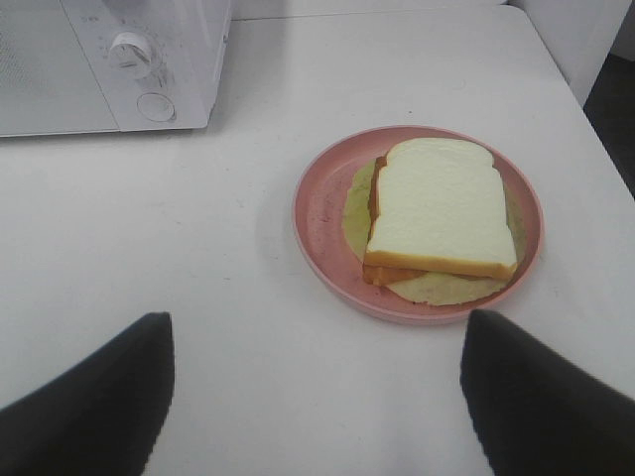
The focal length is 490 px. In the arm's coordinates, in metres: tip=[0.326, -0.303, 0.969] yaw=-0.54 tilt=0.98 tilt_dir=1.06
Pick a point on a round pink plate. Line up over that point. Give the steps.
Round pink plate: at (322, 223)
Where the gripper would land: below the picture
Error right in the picture ≈ 0.002 m
Error up in the picture ≈ 0.208 m
Picture right, in the arm's axes = (cos(yaw), sin(yaw)) = (cos(-0.54), sin(-0.54)) = (0.858, -0.514)
Picture up, in the arm's axes = (-sin(yaw), cos(yaw)) = (0.514, 0.858)
Move = error right × picture right + error up × picture up = 0.002 × (0.858, -0.514) + 0.208 × (0.514, 0.858) = (0.109, 0.177) m
Target = tip + move = (0.326, -0.303) + (0.109, 0.177) = (0.435, -0.126) m
Length of the move = √(0.109² + 0.177²) = 0.208 m
Lined up before the move (within 0.02 m)? 0.208 ≥ 0.02, so no
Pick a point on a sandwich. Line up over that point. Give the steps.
Sandwich: at (439, 212)
Where the gripper would land: below the picture
Error right in the picture ≈ 0.093 m
Error up in the picture ≈ 0.183 m
Picture right, in the arm's axes = (cos(yaw), sin(yaw)) = (cos(-0.54), sin(-0.54)) = (0.858, -0.514)
Picture up, in the arm's axes = (-sin(yaw), cos(yaw)) = (0.514, 0.858)
Move = error right × picture right + error up × picture up = 0.093 × (0.858, -0.514) + 0.183 × (0.514, 0.858) = (0.174, 0.109) m
Target = tip + move = (0.326, -0.303) + (0.174, 0.109) = (0.500, -0.194) m
Length of the move = √(0.174² + 0.109²) = 0.205 m
Lined up before the move (within 0.02 m)? 0.205 ≥ 0.02, so no
